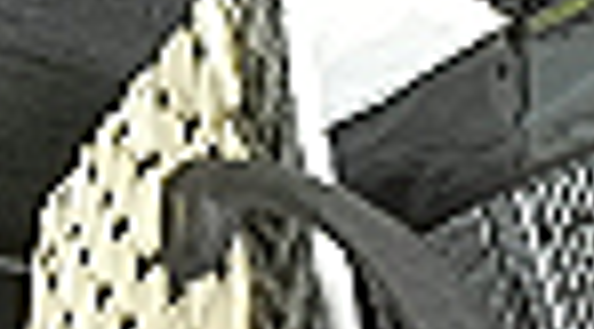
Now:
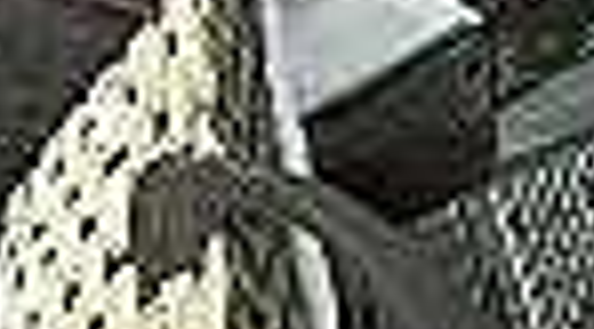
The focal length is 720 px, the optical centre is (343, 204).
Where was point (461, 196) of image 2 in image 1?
[484, 203]
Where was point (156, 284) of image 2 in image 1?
[180, 284]
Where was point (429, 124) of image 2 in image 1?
[456, 128]
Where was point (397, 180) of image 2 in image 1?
[422, 187]
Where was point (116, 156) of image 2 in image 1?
[148, 160]
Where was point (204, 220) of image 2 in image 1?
[228, 221]
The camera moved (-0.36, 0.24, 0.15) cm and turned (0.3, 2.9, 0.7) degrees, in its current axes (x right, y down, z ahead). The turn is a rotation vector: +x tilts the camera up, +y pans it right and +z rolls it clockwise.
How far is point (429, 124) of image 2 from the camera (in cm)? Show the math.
In image 1: (456, 128)
Lens distortion: small
With the camera's turn undone = (456, 128) rotated by (-0.3, -2.9, -0.7) degrees = (418, 131)
Parallax in x = 418 - 429 = -11 px
Pixels from centre = 418 - 343 = 75 px
Depth = (focal length × move right - pixels from centre × move ahead) / parallax = (720 × (-0.36) - 75 × 0.15) / (-11) = (-259.2 - 11.25) / (-11) = -270.45 / (-11) = 24.6 cm
